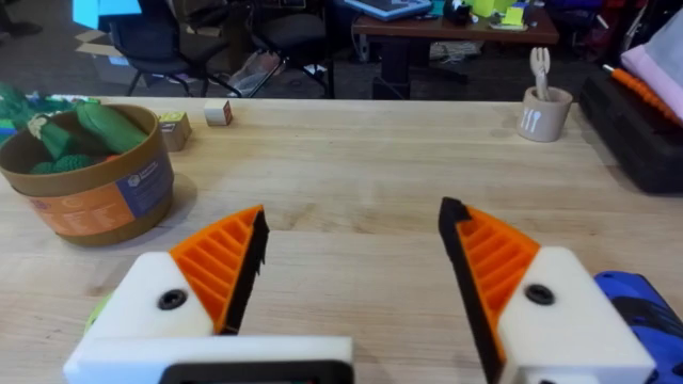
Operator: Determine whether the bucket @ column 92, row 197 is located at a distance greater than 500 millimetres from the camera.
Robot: no
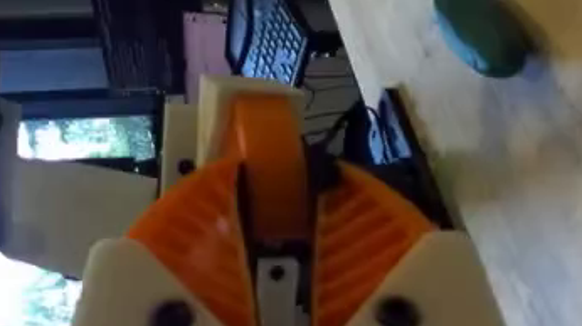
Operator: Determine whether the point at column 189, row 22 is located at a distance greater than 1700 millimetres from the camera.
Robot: yes
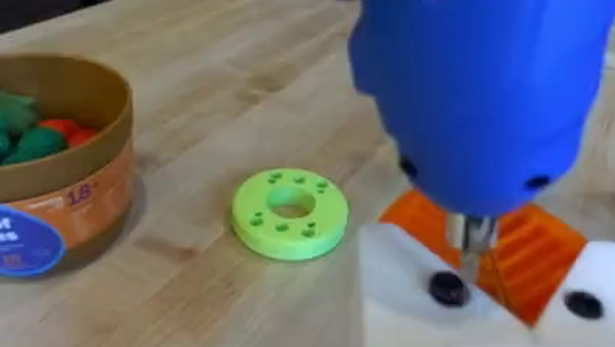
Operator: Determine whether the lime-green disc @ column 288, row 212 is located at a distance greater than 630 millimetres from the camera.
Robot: no
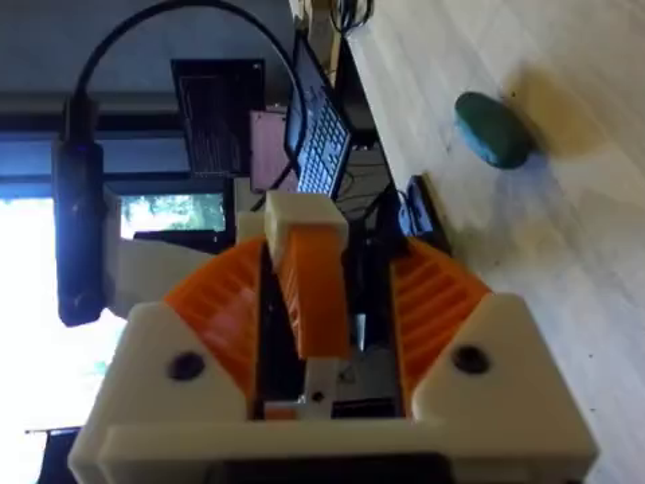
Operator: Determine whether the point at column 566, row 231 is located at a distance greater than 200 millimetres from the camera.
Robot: yes
